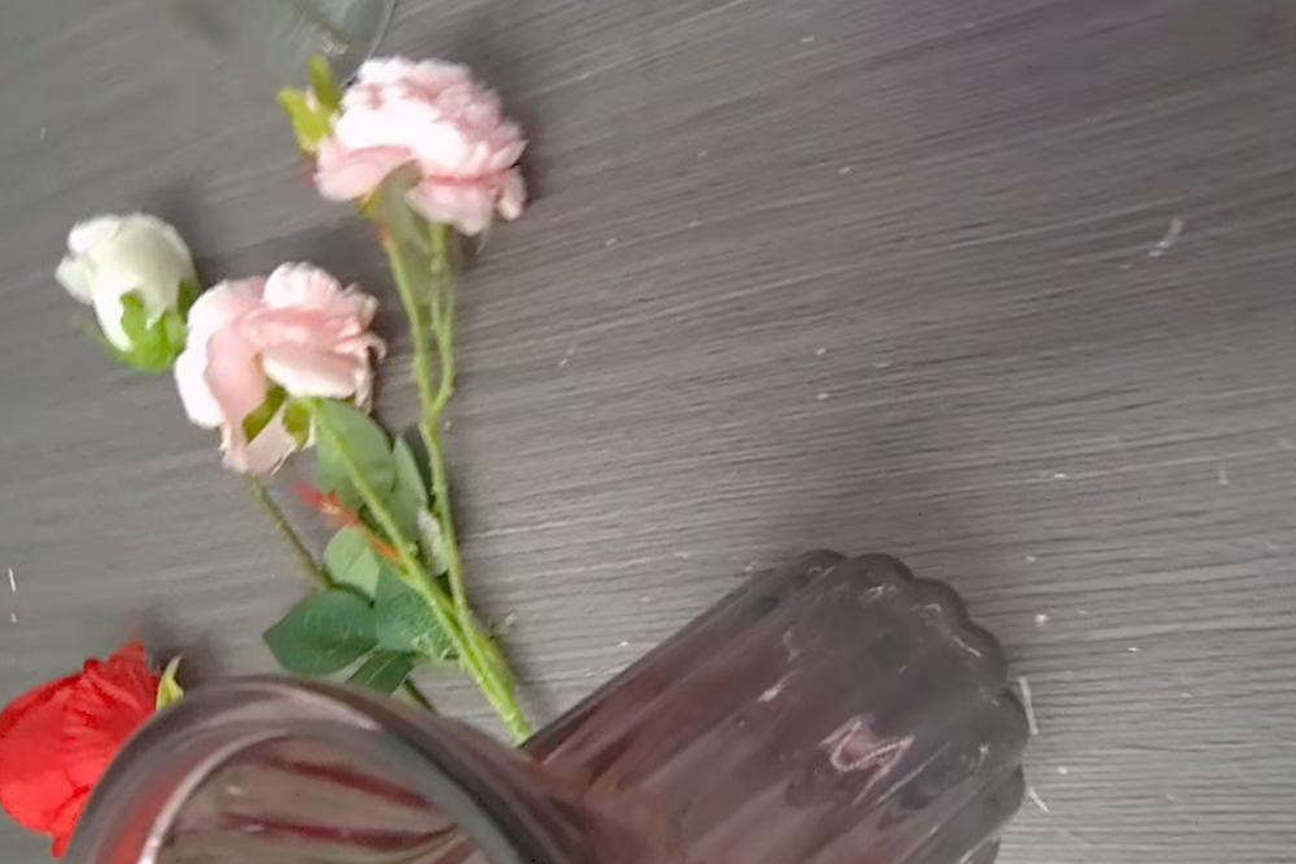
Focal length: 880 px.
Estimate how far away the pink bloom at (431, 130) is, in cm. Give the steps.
Real size ≈ 4.9 cm
Edges: (413, 206), (449, 63)
Size in the image = √((449 - 413)² + (206 - 63)²) = 147 px
Distance from the camera = focal length · real size / size in the image = 880 · 4.9 / 147 = 29.3 cm
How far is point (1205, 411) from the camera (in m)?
0.257
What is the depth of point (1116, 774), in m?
0.260
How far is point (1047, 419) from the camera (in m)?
0.273
